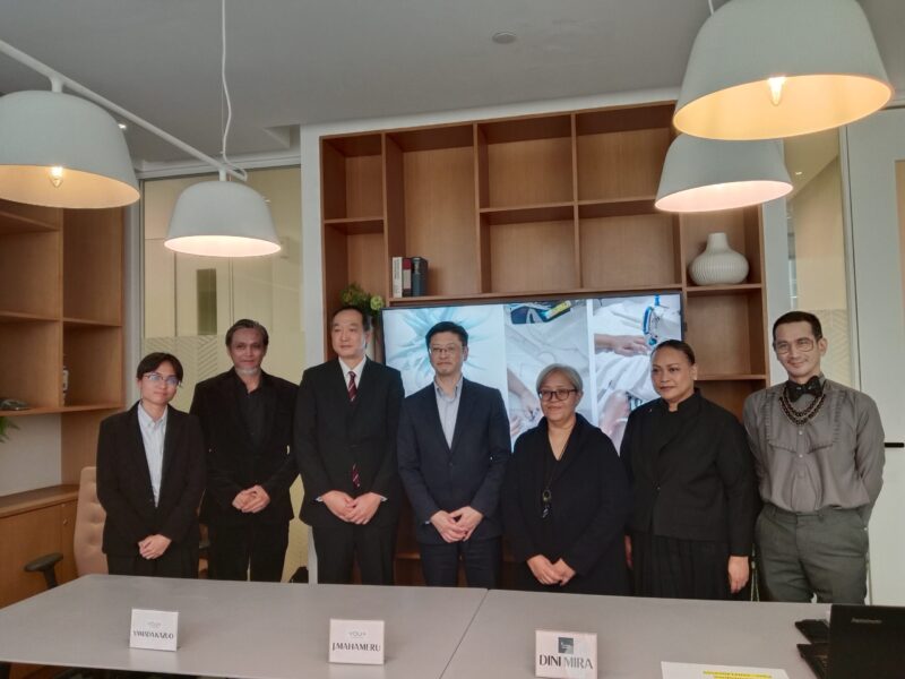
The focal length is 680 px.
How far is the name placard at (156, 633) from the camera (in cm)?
194.3
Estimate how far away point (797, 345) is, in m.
2.363
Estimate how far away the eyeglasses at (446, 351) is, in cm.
279.7
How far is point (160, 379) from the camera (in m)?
2.817
